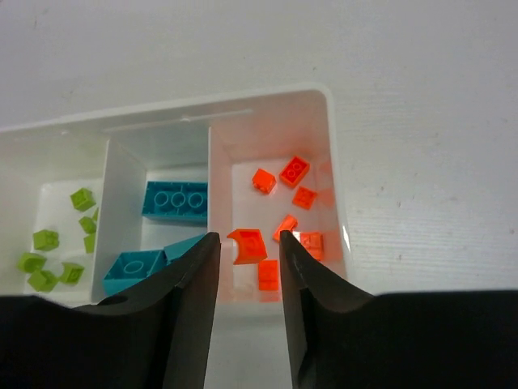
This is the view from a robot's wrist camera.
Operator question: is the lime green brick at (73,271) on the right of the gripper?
No
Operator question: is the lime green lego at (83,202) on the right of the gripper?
No
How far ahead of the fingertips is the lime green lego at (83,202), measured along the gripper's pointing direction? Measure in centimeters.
The lime green lego at (83,202): 11.2cm.
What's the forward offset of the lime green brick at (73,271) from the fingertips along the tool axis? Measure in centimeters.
5.4cm forward.
